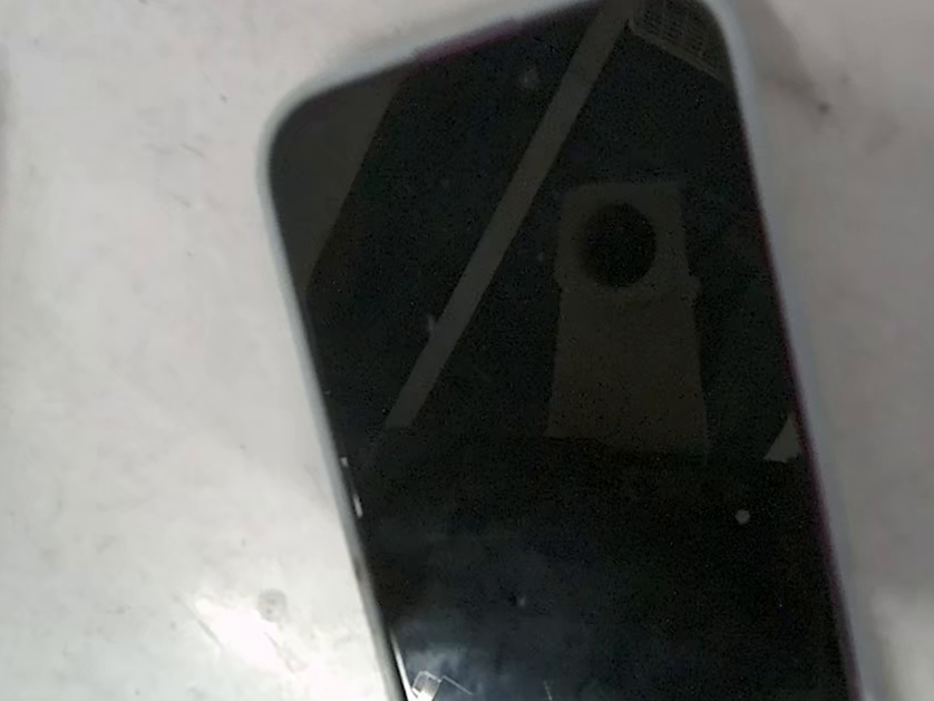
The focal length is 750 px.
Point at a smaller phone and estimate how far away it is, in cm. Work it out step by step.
Location: (515, 179)
Endpoints: (340, 500), (816, 467)
Apparent size = √((816 - 340)² + (500 - 467)²) = 477 px
Actual size ≈ 7.6 cm
Distance from the camera = focal length · actual size / apparent size = 750 · 7.6 / 477 = 11.9 cm
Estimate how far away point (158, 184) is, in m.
0.129
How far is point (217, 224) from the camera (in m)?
0.128
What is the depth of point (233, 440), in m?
0.133
